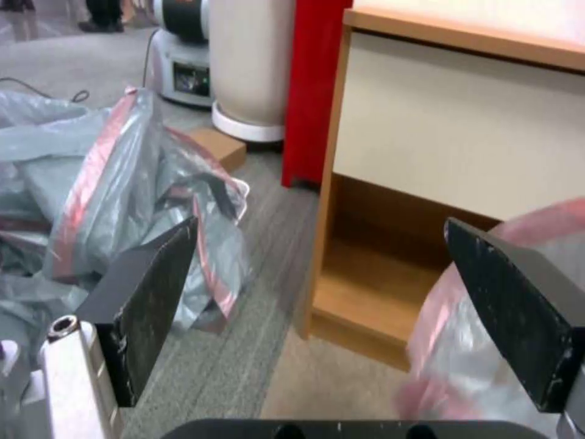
Point 248,154 appears at a camera distance of 115.4 centimeters.
The z-distance from the camera to point 300,141 is 95.0 centimeters.
From the look of it, point 569,341 is 7.2 centimeters from the camera.
